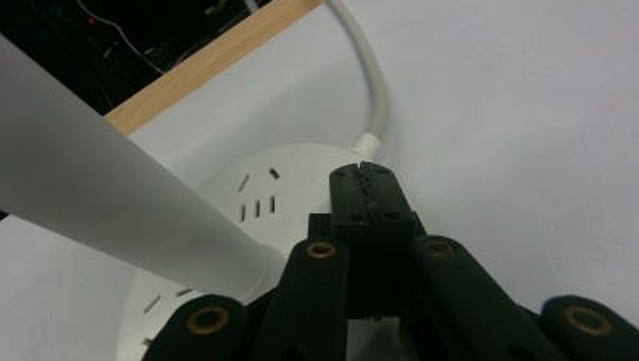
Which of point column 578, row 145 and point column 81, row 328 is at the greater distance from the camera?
Point column 81, row 328.

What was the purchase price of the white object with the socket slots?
The price cannot be determined from the photo.

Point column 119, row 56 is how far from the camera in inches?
61.6 in.

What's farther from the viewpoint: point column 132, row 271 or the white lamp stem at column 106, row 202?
Point column 132, row 271.

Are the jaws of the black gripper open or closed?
Closed, or very nearly so.

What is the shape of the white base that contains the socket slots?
The base appears to be round.

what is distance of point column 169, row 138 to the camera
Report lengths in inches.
9.2 in.

